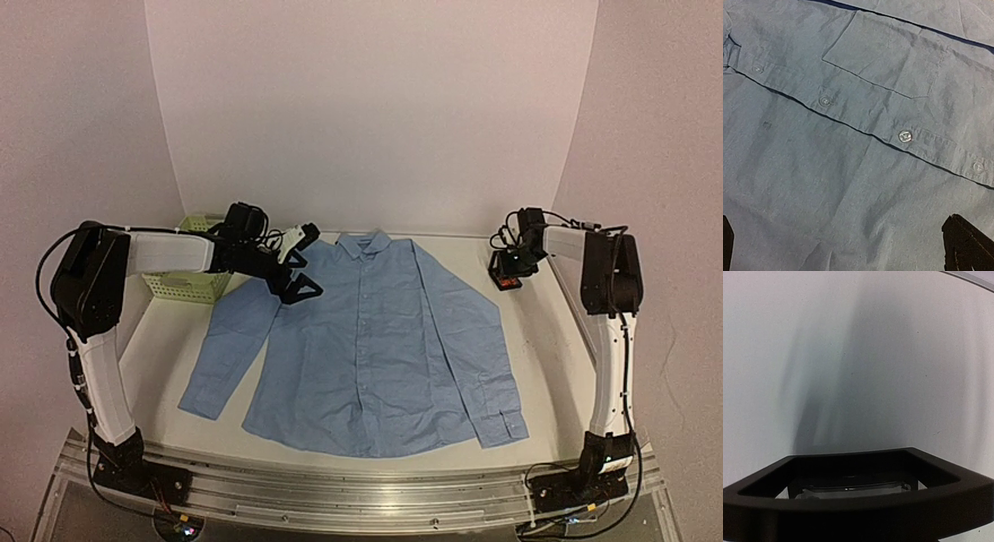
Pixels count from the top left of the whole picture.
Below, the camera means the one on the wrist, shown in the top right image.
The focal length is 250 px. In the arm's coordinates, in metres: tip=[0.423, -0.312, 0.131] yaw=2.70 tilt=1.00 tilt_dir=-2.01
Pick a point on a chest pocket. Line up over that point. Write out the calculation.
Chest pocket: pixel (884, 62)
Where the gripper would land: (838, 240)
Error right in the image ≈ 0.054 m
Error up in the image ≈ 0.188 m
Image right, in the arm's axes = (cos(yaw), sin(yaw)) = (cos(2.70), sin(2.70)) = (-0.904, 0.427)
Image up, in the arm's axes = (-sin(yaw), cos(yaw)) = (-0.427, -0.904)
Move = error right * image right + error up * image up = 0.054 * (-0.904, 0.427) + 0.188 * (-0.427, -0.904) = (-0.129, -0.147) m
Target = tip + move = (0.423, -0.312) + (-0.129, -0.147) = (0.294, -0.459) m
Distance to move = sqrt((-0.129)^2 + (-0.147)^2) = 0.196 m
Lined up before moving (within 0.02 m)? 0.196 >= 0.02, so no
